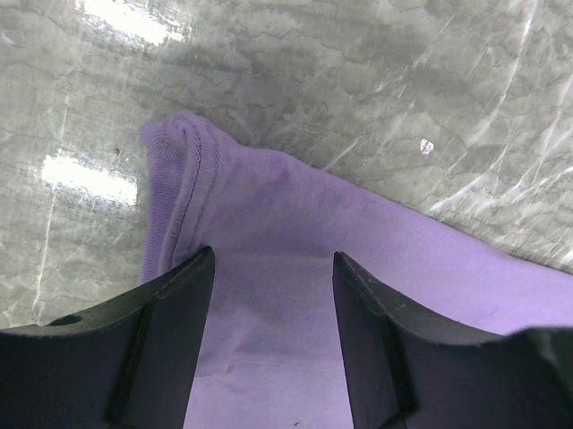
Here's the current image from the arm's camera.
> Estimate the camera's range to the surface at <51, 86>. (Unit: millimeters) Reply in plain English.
The surface at <51, 86> appears at a camera distance of 117 mm.
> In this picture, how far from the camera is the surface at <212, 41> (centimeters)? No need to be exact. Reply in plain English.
Relative to the camera, the surface at <212, 41> sits at a depth of 12 cm.
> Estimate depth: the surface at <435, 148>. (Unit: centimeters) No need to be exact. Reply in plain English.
The surface at <435, 148> lies at roughly 16 cm from the camera.
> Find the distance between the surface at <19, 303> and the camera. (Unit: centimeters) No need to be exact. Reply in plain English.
Along the camera's viewing axis, the surface at <19, 303> is 14 cm out.
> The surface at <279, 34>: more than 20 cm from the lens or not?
Nope.
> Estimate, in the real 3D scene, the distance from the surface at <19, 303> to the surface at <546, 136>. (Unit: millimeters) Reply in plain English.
The surface at <546, 136> lies at a distance from the surface at <19, 303> of about 249 mm.
